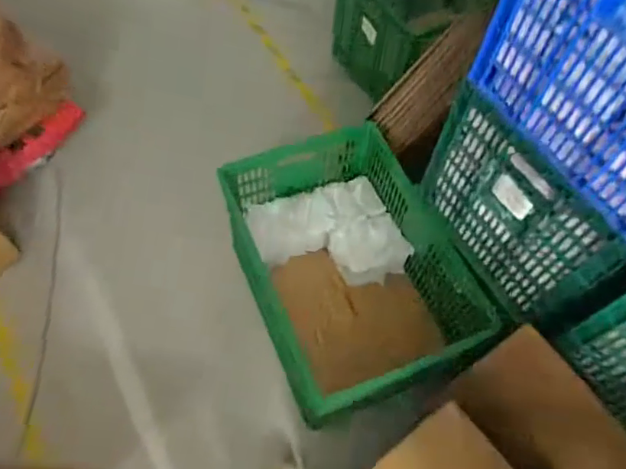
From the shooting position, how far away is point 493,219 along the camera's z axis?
110.5 cm

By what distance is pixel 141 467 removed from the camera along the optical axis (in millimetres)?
1403

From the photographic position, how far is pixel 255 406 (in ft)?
4.82

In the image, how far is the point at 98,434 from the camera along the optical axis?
4.643ft

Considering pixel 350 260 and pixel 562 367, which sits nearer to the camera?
pixel 562 367

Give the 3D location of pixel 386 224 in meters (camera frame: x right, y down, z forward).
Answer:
(0.206, -0.029, 1.433)

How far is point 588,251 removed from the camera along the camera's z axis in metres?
0.92

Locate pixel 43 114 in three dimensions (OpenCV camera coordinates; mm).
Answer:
(-860, -381, 1606)

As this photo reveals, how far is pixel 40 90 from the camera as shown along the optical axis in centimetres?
156.3

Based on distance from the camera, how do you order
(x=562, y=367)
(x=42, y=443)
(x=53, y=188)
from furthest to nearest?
(x=53, y=188) > (x=42, y=443) > (x=562, y=367)

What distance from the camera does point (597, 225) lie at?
2.877ft

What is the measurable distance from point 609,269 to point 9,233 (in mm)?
1673

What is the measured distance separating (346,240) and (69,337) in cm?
86.3

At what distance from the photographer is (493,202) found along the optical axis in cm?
107.3

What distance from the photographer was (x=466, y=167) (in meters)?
1.11

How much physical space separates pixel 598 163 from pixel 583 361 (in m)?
0.46

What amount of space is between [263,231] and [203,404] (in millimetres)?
531

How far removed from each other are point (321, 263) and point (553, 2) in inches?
35.32

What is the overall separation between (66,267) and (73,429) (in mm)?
478

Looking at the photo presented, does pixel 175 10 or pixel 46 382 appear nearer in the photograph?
pixel 46 382

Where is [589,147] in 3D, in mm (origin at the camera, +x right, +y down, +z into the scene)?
(440, -139, 819)

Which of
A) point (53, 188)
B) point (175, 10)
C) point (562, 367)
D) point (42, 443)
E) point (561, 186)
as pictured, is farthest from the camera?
point (175, 10)
